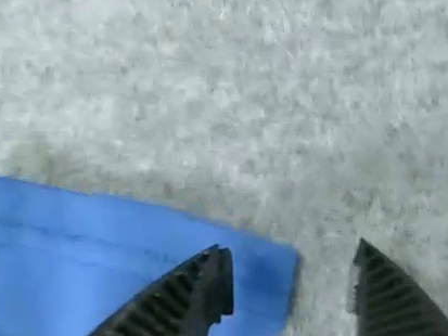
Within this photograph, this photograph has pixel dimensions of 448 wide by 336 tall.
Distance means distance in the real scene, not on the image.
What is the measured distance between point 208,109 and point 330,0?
4.6 centimetres

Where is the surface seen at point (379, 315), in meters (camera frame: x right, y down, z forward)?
(0.032, 0.031, 0.099)

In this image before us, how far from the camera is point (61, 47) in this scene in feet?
0.50

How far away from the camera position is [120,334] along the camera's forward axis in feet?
0.32

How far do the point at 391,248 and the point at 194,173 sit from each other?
0.06 meters

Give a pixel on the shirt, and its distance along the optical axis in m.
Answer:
(59, 252), 0.156 m

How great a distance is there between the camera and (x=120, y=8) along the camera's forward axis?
150mm

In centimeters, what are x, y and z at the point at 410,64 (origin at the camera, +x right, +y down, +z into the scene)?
(5.2, -2.9, 13.5)

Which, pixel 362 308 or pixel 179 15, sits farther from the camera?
pixel 179 15

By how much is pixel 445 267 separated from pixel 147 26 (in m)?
0.11

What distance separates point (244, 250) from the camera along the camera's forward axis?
5.72 inches

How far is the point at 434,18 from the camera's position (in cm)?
13.4

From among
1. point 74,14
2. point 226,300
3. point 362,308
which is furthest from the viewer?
point 74,14

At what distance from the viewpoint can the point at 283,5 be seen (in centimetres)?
14.1

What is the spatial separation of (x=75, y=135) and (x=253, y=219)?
0.196 ft

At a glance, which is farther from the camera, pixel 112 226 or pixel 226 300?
pixel 112 226

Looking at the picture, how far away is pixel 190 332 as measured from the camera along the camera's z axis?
0.10 metres

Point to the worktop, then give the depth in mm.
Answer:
(407,67), 136 mm

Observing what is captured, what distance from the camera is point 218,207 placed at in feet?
0.48
